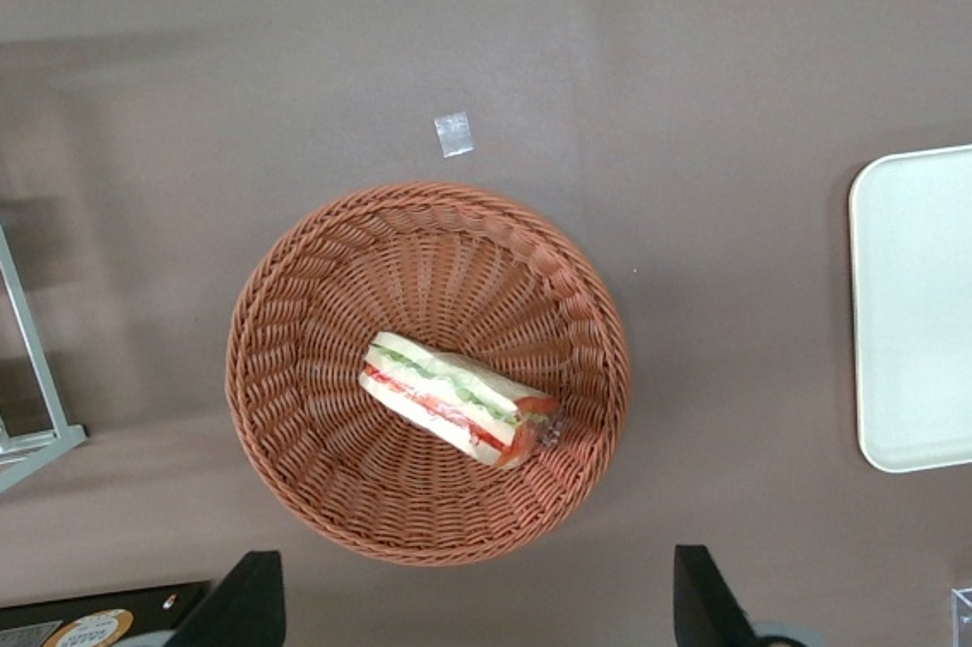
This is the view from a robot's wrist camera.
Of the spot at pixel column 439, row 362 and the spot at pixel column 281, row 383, the spot at pixel column 439, row 362 is higher.
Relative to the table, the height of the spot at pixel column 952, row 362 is 0mm.
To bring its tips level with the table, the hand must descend 378mm.
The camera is 529mm above the table.
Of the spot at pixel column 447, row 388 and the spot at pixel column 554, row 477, the spot at pixel column 447, row 388 is higher.
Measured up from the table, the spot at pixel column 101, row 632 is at 64mm.
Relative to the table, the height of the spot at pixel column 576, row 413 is 27mm.
